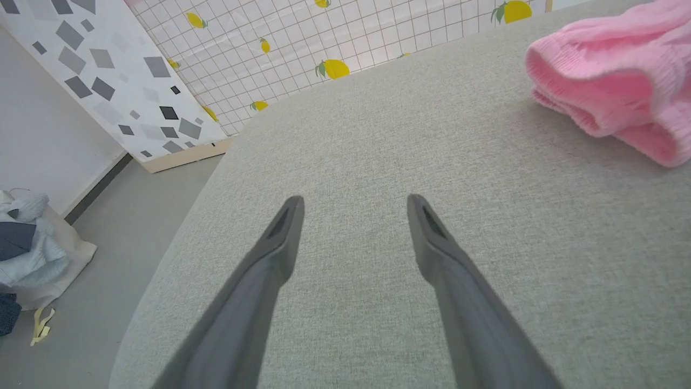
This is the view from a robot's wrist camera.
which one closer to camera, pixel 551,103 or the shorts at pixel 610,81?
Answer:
The shorts at pixel 610,81.
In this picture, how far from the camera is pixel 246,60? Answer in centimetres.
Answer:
93.7 centimetres.
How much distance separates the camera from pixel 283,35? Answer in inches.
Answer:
34.3 inches.
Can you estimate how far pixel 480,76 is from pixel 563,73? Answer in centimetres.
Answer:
12.5 centimetres.
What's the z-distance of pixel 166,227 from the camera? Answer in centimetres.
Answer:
104.4 centimetres.
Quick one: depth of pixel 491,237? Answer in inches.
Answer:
6.6 inches.
